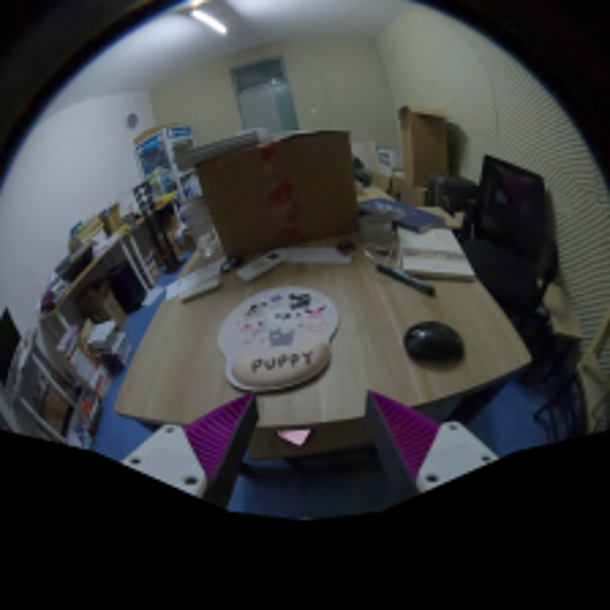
Where along the depth axis is the large cardboard box at (279, 191), counting from the camera in m? Roughly is fine.
approximately 0.58 m
Depth of the pen at (407, 279) minus depth of the black mouse at (431, 341) in m? Roughly is fine.
approximately 0.15 m
How much further from the camera does the spot at pixel (167, 260) appear to be than the spot at pixel (200, 355) in m? Roughly is fine.
approximately 2.05 m
Check: the wooden round table at (191, 368) nearer than 0.9 m to camera? Return a boolean.
true
Taking 0.3 m as the threshold, is the spot at pixel (306, 317) beyond it from the camera? Return a boolean.
true
What's the distance to the spot at pixel (341, 431) from the camera position in m? Roughly is fine.
approximately 0.58 m
